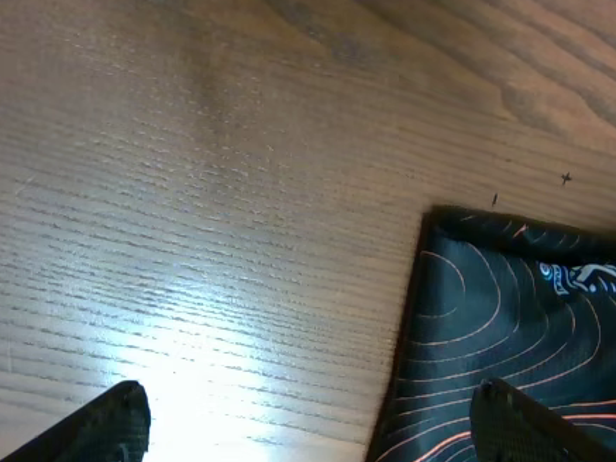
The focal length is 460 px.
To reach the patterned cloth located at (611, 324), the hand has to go right.
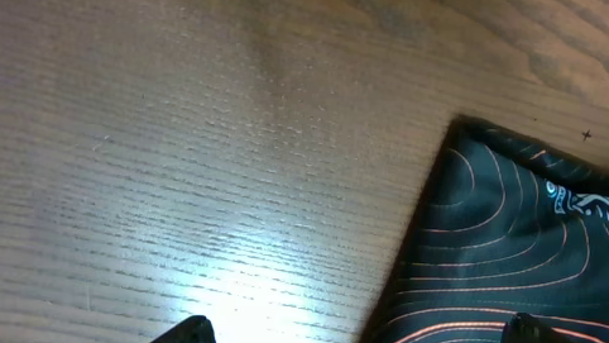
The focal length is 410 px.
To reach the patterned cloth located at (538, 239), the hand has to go right.
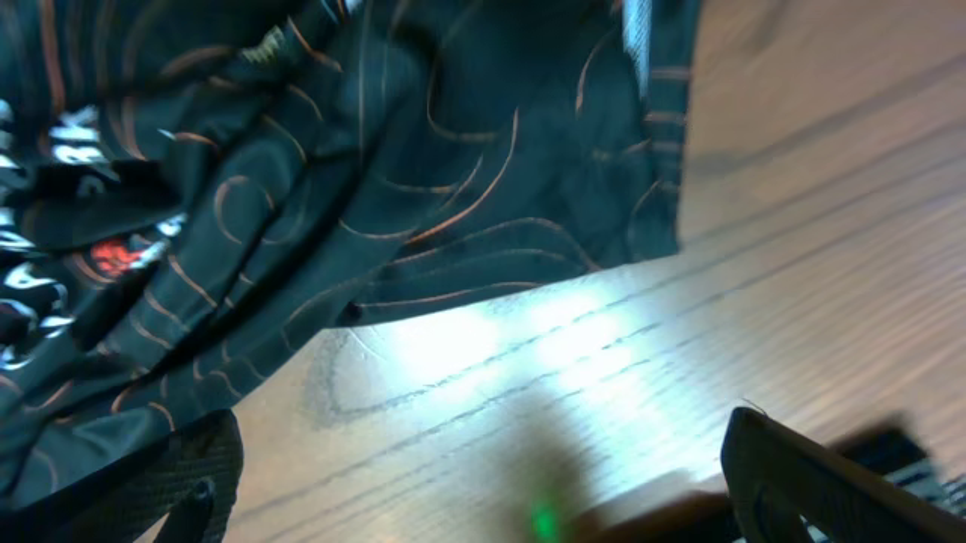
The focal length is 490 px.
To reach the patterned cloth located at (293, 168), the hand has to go left.
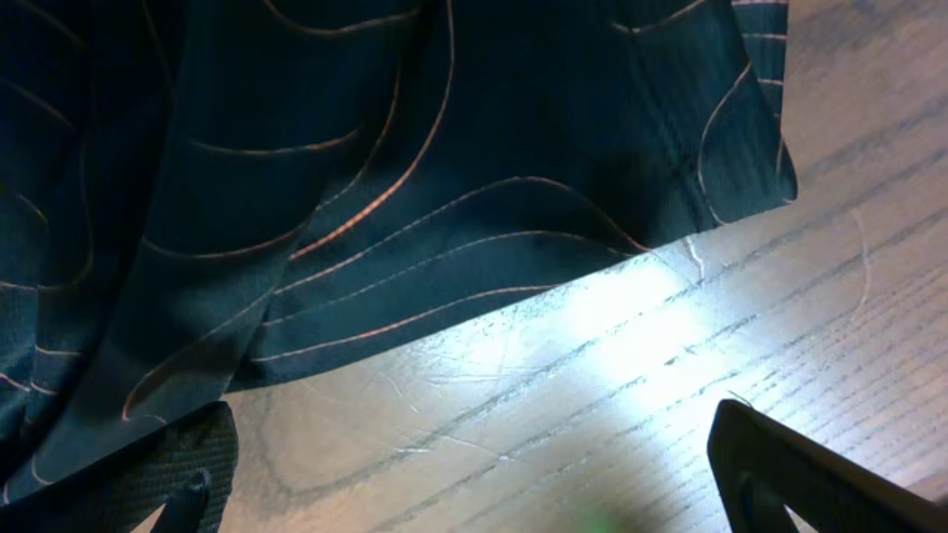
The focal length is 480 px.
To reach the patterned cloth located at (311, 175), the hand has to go left.
